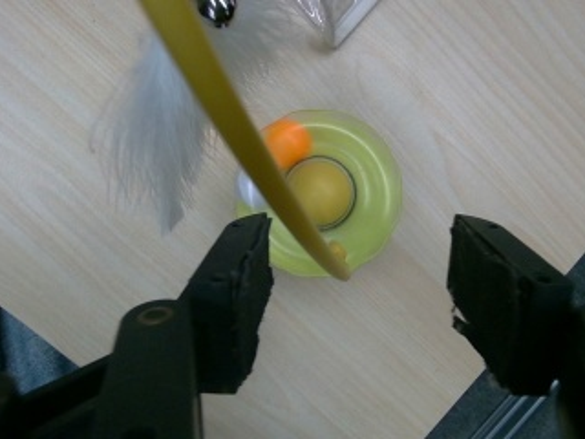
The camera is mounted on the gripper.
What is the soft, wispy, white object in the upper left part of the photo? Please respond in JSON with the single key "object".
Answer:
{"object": "feather"}
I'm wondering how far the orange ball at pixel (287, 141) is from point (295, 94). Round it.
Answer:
Around 7cm, point to point.
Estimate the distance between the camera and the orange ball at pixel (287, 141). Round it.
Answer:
Maybe 19cm.
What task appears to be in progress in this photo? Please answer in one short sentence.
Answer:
A gripper appears to be positioned to grasp a toy from the tabletop.
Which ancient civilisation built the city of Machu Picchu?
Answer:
The Inca civilisation
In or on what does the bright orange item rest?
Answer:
The round green object
